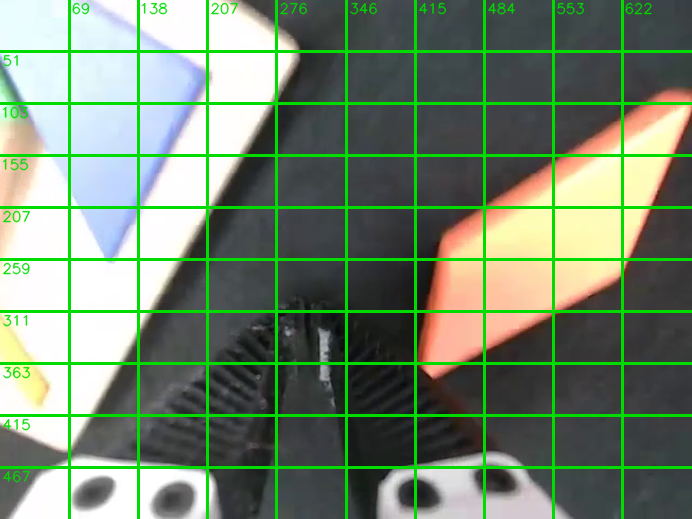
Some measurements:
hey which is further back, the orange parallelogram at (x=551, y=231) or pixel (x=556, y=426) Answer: Pixel (x=556, y=426).
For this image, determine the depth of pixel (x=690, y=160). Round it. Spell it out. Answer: Four inches.
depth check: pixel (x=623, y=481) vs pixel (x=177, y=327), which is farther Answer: Pixel (x=623, y=481).
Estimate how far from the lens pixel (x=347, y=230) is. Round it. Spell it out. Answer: Four inches.
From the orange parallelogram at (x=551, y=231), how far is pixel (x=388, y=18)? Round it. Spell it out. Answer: Two inches.
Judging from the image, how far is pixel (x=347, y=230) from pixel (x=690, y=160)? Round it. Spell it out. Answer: Three inches.
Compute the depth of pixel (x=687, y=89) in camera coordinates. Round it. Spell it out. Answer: Four inches.
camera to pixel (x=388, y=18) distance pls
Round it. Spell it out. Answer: Three inches.
